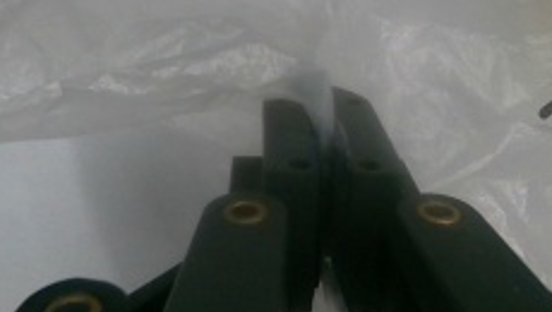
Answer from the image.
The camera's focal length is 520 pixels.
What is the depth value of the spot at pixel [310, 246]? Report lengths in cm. 8.3
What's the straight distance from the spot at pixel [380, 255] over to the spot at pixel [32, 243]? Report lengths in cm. 8.5
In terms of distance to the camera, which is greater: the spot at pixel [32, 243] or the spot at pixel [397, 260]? spot at pixel [32, 243]
